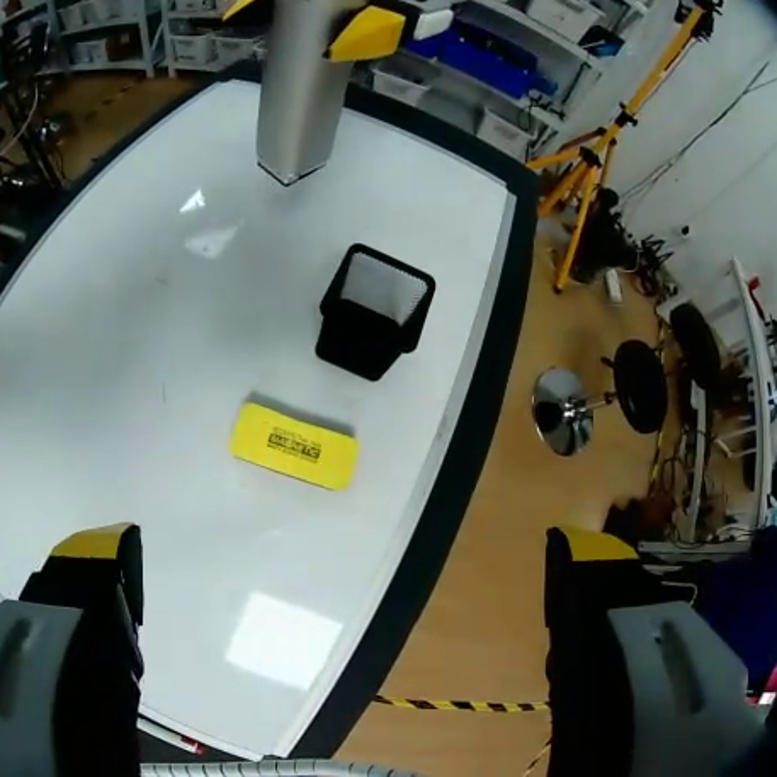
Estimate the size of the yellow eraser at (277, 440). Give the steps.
Real size ≈ 10.9 cm
Opposite edges: (234, 426), (353, 467)
Size in pixels = √((353 - 234)² + (467 - 426)²) = 126 px
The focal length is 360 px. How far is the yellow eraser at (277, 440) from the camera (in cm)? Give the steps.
Distance from the camera = focal length · real size / size in pixels = 360 · 10.9 / 126 = 31.1 cm
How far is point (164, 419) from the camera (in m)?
0.31
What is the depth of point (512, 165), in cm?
53.2
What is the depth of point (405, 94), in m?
1.32
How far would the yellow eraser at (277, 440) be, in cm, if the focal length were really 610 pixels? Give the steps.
Distance from the camera = focal length · real size / size in pixels = 610 · 10.9 / 126 = 52.8 cm
